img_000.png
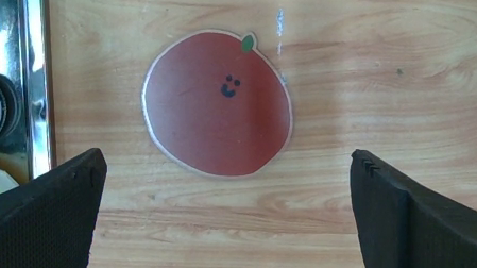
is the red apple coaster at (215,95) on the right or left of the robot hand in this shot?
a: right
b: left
b
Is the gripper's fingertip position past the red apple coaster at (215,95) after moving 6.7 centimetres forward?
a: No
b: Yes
a
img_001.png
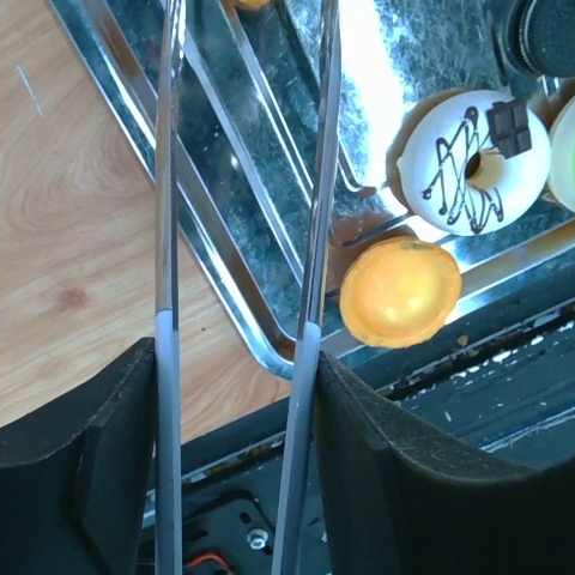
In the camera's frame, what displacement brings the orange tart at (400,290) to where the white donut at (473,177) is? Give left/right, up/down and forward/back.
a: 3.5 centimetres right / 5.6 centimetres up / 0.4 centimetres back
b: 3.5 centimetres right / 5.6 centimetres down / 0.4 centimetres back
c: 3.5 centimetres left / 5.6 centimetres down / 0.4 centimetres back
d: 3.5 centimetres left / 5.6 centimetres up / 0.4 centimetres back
a
